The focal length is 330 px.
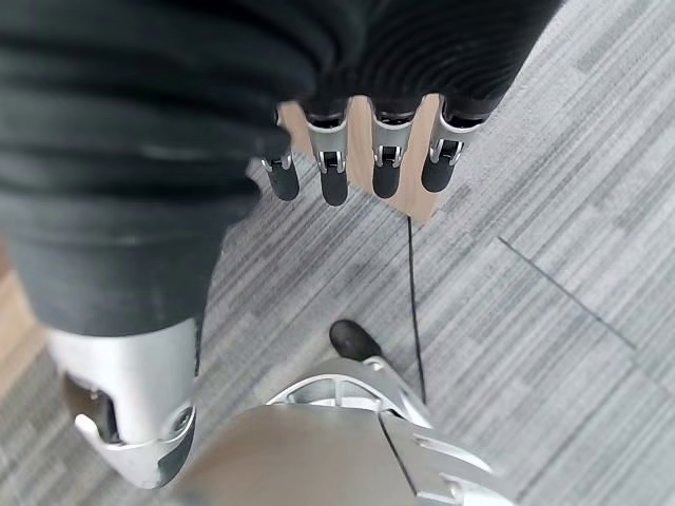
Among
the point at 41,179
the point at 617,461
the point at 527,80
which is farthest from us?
the point at 527,80

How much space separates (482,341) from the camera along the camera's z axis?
0.604 meters

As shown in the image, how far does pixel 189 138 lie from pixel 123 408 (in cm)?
6.6

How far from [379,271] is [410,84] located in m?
0.560

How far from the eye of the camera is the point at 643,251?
587 millimetres

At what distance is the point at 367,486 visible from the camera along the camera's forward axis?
150 millimetres

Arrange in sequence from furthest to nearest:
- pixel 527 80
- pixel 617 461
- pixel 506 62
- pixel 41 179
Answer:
pixel 527 80
pixel 617 461
pixel 506 62
pixel 41 179

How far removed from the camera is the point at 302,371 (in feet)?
2.082

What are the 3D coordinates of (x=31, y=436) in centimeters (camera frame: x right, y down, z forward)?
(-59.3, 34.6, 67.9)

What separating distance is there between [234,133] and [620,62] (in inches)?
35.45

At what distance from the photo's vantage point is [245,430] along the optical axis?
0.187m

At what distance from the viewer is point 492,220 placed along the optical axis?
2.048 feet

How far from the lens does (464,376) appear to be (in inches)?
23.68

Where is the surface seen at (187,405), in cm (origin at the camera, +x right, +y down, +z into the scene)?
(-3.8, 3.8, 9.4)

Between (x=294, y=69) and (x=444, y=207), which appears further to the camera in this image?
(x=444, y=207)

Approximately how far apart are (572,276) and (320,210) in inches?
18.67

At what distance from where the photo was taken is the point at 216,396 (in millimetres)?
647

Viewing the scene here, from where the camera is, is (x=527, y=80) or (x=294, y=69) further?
(x=527, y=80)

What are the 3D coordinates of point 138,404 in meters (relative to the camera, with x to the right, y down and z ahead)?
(-0.043, 0.032, 0.079)

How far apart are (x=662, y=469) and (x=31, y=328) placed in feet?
3.839

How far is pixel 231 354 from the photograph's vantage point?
25.68 inches

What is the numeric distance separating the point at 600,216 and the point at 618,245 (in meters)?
0.059

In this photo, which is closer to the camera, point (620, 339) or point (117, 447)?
point (117, 447)
